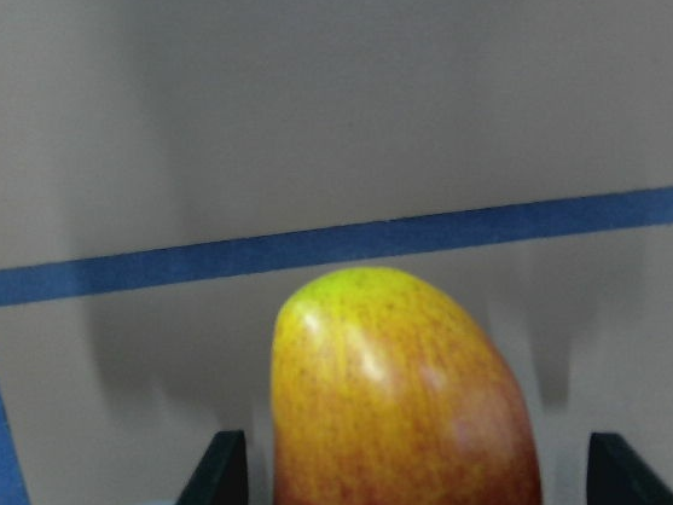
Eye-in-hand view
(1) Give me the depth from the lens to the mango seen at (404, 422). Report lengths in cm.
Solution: 10.7
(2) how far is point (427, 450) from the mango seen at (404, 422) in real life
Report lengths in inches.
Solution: 0.3
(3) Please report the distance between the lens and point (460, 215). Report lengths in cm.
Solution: 14.7
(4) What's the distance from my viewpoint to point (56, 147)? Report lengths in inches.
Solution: 5.5
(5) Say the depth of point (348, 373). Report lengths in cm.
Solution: 11.1
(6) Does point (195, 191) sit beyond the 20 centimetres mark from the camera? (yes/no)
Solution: no
